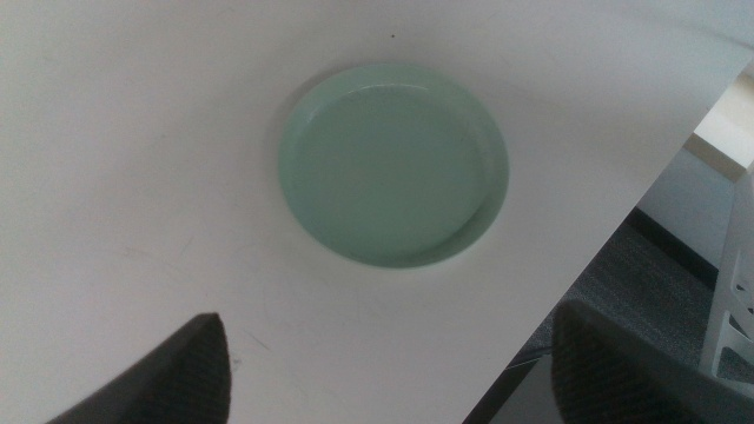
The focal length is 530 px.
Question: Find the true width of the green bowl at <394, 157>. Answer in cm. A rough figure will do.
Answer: approx. 18 cm

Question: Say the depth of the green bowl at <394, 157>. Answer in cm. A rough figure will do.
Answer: approx. 45 cm

